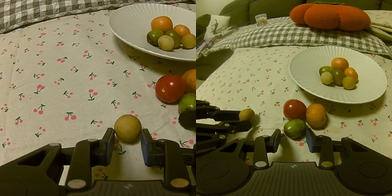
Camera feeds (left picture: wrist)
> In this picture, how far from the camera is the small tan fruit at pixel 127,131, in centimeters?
15.2 cm
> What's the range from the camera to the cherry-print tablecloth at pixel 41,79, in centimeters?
24.7 cm
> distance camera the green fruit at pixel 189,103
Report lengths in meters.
0.175 m
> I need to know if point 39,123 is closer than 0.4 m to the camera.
Yep
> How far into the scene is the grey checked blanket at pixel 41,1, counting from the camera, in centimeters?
35.6 cm
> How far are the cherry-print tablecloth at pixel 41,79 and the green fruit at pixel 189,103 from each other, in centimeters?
20.1 cm
